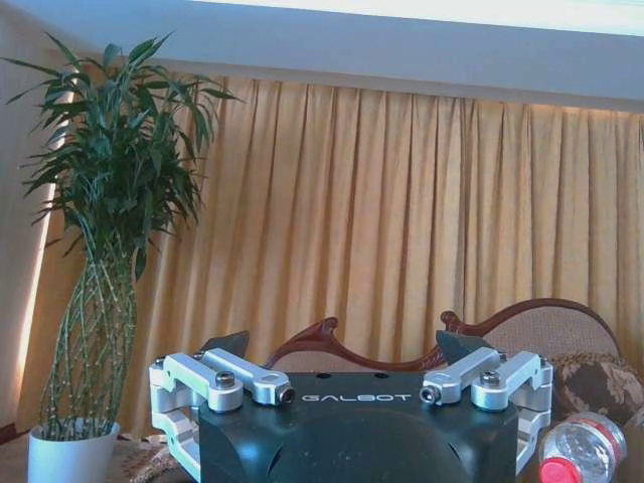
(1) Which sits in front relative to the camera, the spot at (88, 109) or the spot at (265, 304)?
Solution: spot at (88, 109)
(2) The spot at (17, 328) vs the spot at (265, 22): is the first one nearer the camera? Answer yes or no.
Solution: No.
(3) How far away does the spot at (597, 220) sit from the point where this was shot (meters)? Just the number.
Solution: 2.5
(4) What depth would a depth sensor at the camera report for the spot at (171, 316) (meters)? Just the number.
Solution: 2.4
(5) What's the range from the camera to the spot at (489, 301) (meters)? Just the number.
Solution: 2.4
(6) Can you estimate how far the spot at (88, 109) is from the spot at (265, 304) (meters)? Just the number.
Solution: 1.3
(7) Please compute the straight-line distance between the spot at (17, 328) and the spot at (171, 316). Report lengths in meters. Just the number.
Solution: 0.9
